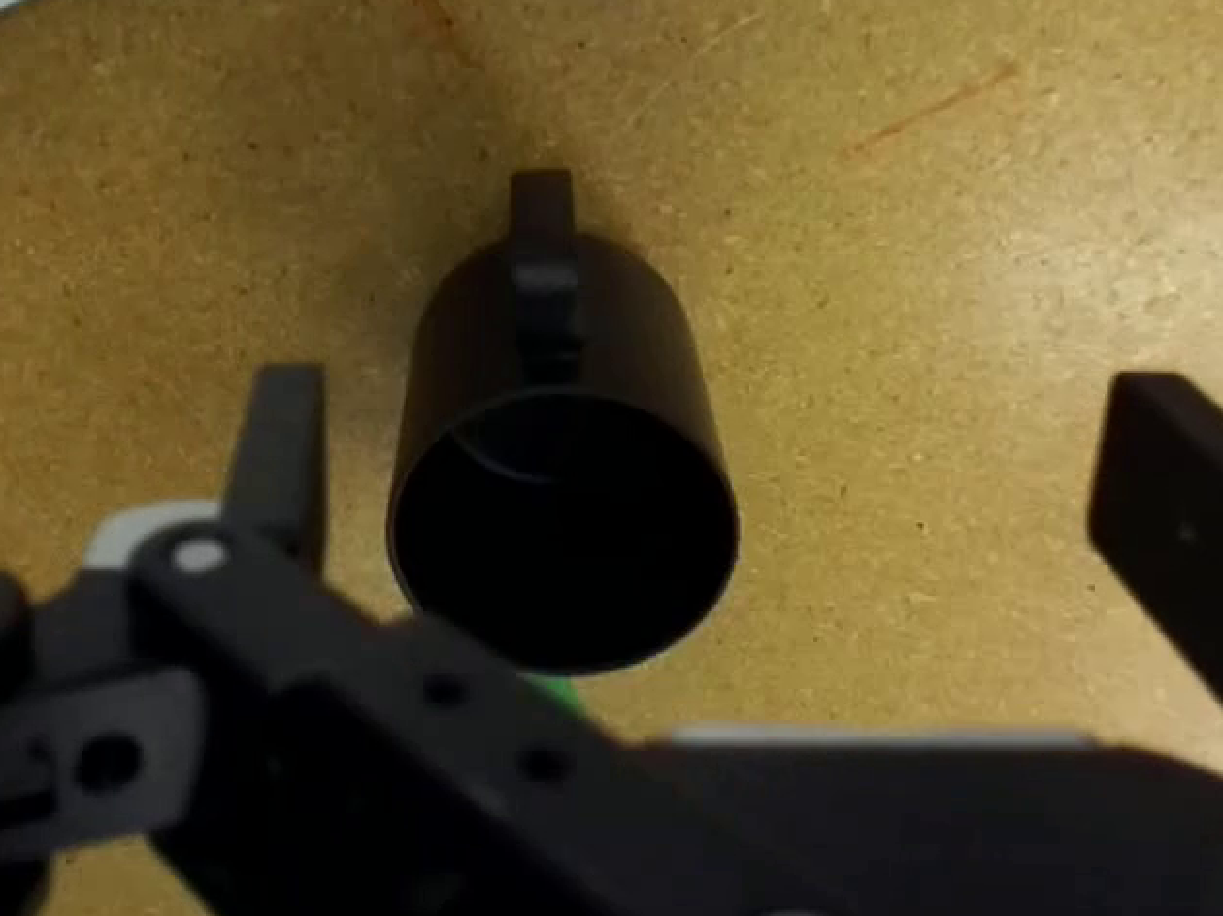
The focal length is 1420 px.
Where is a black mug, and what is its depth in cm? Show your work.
Position in the image: (561, 517)
Opposite edges: (562, 173), (562, 672)
Span in the image = 672 - 173 = 499 px
Real span ~ 12.4 cm
Distance from the camera = focal length * real span / span in the image = 1420 * 12.4 / 499 = 35.3 cm
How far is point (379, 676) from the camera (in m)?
0.093
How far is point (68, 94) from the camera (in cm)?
39.5
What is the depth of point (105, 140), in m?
0.401
